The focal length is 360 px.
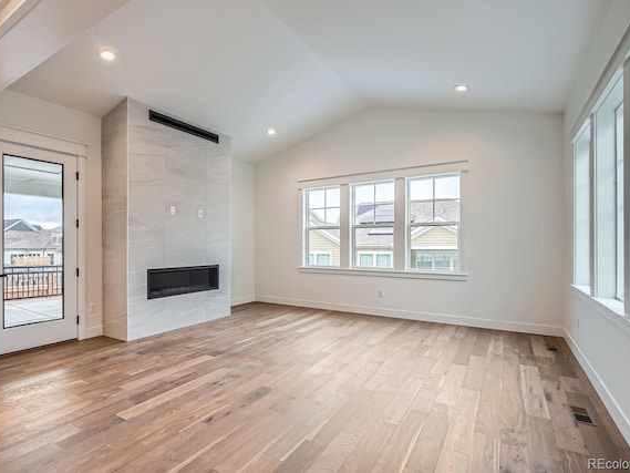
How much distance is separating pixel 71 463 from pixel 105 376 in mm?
1365

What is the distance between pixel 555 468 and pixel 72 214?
5.10 metres

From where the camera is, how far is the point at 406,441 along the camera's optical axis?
2.17 m

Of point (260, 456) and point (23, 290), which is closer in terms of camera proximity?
point (260, 456)

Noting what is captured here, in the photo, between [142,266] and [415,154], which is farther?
[415,154]

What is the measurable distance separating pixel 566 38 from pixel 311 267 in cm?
473

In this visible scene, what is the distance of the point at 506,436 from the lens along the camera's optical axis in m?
2.24

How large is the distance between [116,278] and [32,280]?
84 centimetres

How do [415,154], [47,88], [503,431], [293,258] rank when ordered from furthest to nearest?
[293,258], [415,154], [47,88], [503,431]

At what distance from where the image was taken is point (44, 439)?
83.7 inches

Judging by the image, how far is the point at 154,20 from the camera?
128 inches

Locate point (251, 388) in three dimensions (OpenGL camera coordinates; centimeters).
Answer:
(-52, -124, -291)

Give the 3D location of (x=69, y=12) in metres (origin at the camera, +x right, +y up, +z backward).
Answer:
(-1.33, 1.21, -1.89)

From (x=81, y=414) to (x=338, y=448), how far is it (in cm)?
179

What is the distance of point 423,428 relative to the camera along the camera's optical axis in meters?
2.33

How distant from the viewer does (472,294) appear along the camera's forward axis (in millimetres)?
5136

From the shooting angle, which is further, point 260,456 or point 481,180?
point 481,180

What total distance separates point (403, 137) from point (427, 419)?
4304mm

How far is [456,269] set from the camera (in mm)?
5311

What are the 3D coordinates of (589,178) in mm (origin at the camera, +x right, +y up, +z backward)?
(2491, 523, -3321)

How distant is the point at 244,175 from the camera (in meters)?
6.99

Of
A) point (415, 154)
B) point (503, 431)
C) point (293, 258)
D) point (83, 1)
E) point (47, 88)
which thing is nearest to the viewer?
point (83, 1)

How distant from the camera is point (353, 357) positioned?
3.73 metres
